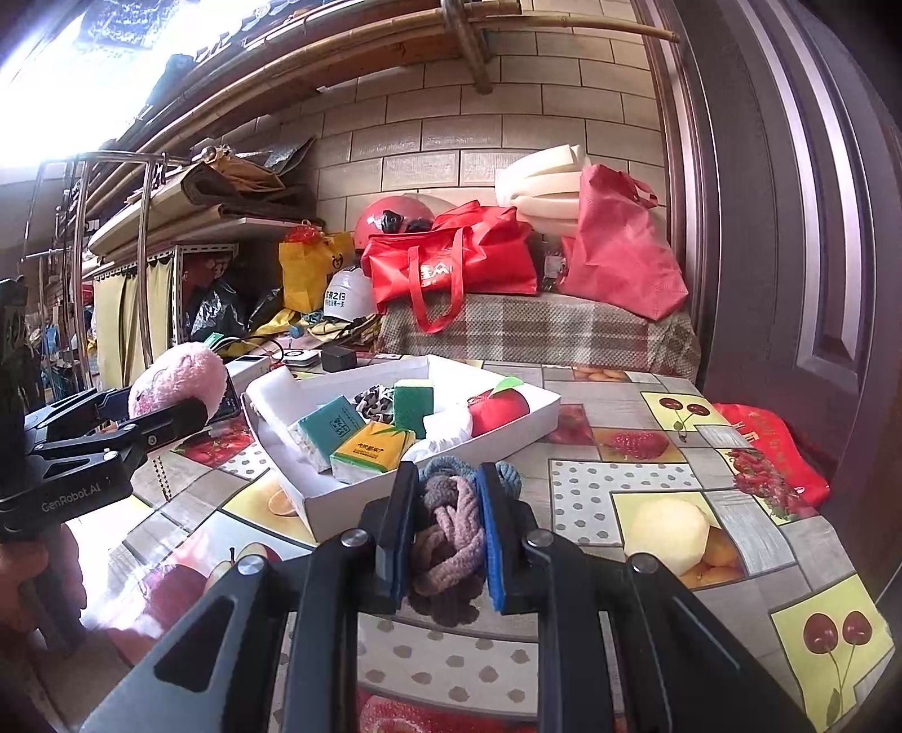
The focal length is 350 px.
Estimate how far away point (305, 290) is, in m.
0.954
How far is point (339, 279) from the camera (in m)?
0.957
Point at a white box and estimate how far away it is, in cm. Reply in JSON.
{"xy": [330, 507], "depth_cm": 21.7}
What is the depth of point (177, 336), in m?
0.907
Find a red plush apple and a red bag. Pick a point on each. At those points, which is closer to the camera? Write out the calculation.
Red plush apple: at (499, 405), depth ≈ 34.0 cm
Red bag: at (474, 248), depth ≈ 70.7 cm
Compare the depths: 34.0 < 70.7
Closer to the camera: red plush apple
